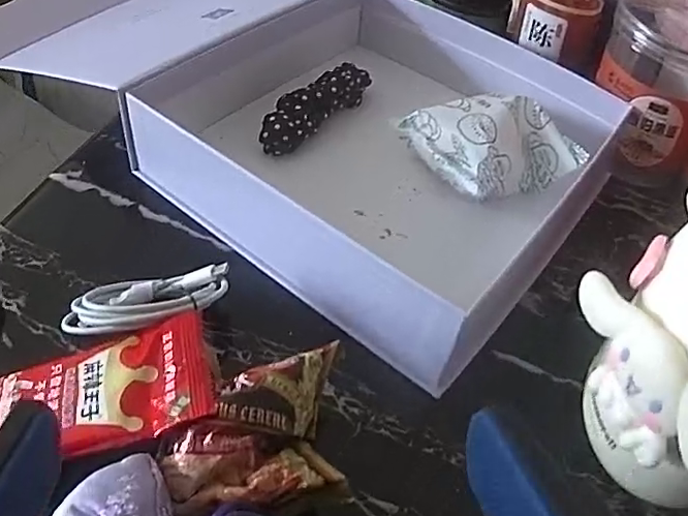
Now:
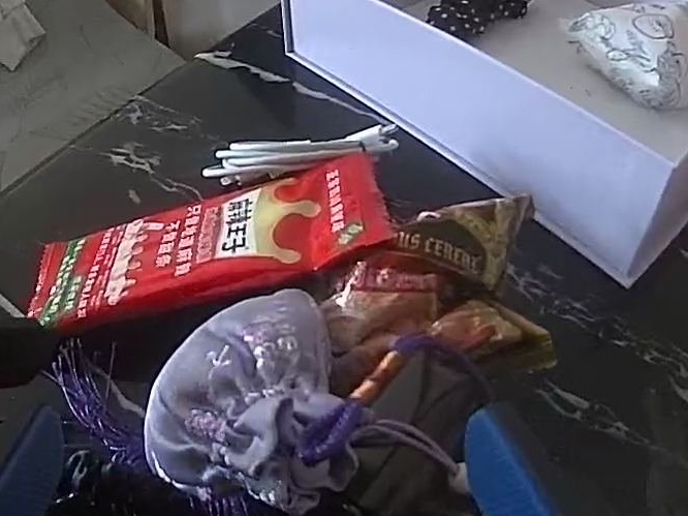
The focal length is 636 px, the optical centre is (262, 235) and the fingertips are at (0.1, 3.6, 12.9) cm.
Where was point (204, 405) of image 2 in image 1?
out of view
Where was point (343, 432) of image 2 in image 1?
out of view
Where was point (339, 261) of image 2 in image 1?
[172, 429]
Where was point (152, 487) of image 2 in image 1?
out of view
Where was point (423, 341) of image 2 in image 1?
[237, 505]
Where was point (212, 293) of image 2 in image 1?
[77, 454]
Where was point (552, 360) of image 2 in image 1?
[350, 496]
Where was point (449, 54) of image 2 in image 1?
[273, 202]
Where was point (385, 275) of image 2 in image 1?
[210, 440]
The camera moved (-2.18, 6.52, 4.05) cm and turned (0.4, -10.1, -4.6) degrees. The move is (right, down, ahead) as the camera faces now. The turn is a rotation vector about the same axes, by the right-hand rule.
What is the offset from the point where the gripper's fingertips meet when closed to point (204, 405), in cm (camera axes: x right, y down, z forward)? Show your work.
Match in image 1: out of view, so can't triangulate
Depth by eye ≈ 14.7 cm
Right of the camera ≈ -1.4 cm
Down from the camera ≈ 4.1 cm
Offset = (right, down, depth) − fingertips = (-1.4, 4.1, 14.7) − (0.1, 3.6, 12.9) = (-1.5, 0.5, 1.8) cm
Is that point where the fingertips would close? no
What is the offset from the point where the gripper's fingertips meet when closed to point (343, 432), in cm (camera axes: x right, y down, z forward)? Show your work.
Match in image 1: out of view, so can't triangulate
Depth by eye ≈ 12.4 cm
Right of the camera ≈ 1.6 cm
Down from the camera ≈ 4.0 cm
Offset = (right, down, depth) − fingertips = (1.6, 4.0, 12.4) − (0.1, 3.6, 12.9) = (1.5, 0.4, -0.5) cm
Is that point where the fingertips would close? yes
